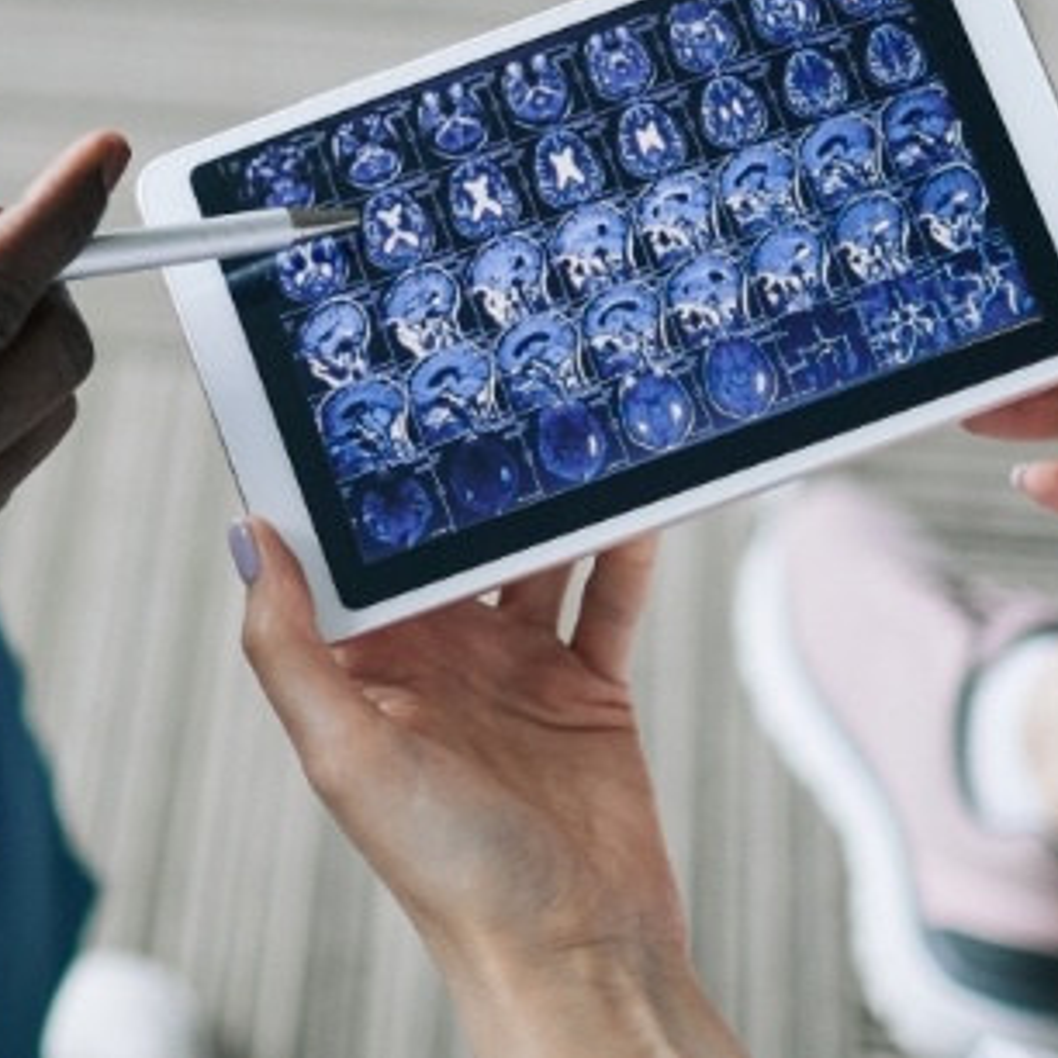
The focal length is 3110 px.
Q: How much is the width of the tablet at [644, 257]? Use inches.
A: 4.9 in
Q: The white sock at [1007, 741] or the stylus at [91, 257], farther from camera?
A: the white sock
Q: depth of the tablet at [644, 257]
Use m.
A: 0.758 m
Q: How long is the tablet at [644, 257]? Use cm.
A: 21.7 cm
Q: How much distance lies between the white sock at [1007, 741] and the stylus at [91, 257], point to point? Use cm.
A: 40.2 cm
